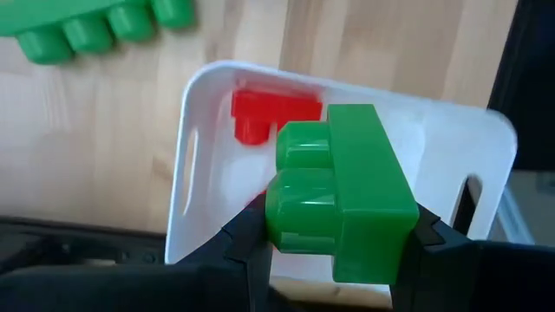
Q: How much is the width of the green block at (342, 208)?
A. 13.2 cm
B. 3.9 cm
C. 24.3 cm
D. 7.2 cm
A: B
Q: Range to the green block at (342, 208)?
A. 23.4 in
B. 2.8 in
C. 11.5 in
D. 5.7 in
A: B
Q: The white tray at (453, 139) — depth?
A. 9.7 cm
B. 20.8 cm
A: B
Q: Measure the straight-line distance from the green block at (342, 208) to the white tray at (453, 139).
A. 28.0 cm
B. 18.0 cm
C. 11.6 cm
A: B
